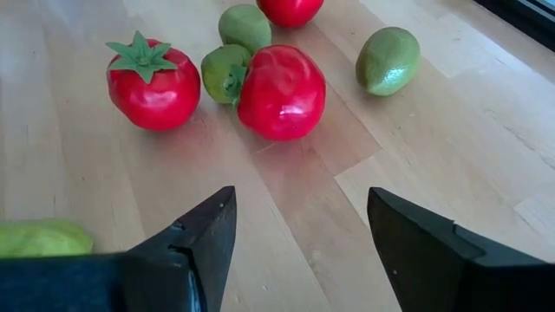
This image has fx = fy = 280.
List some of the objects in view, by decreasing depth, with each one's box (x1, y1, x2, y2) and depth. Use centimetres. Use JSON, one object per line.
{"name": "light green vegetable", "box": [219, 4, 271, 55], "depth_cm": 25.0}
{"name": "light green vegetable", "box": [201, 44, 251, 104], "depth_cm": 22.4}
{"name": "light green vegetable", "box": [356, 27, 421, 96], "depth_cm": 22.0}
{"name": "red tomato", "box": [107, 44, 200, 131], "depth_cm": 20.2}
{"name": "red tomato", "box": [238, 45, 326, 140], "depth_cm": 18.7}
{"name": "light green vegetable", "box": [0, 219, 93, 257], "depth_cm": 16.5}

